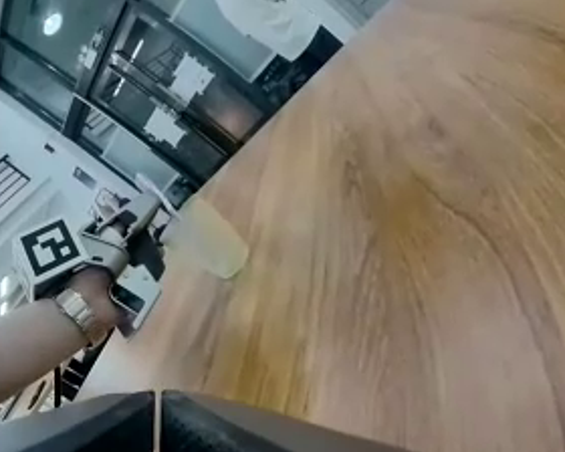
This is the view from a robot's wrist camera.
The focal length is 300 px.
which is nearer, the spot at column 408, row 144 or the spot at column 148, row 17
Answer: spot at column 408, row 144
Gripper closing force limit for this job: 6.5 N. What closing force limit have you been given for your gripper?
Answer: 6.5 N
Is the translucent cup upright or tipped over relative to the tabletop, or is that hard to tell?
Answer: Hard to tell, as the view is tilted
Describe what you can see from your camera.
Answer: A wooden tabletop with flowing grain fills much of the tilted view. On the left, a hand wearing a metal wristwatch holds a gripper-like device with a black-and-white marker on it, next to a translucent cup. Behind the table are dark-framed glass panels with papers on them and part of a person in a light top.
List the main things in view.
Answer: Wooden table, translucent cup, hand with watch, handheld device with marker, glass panels, papers, part of a person
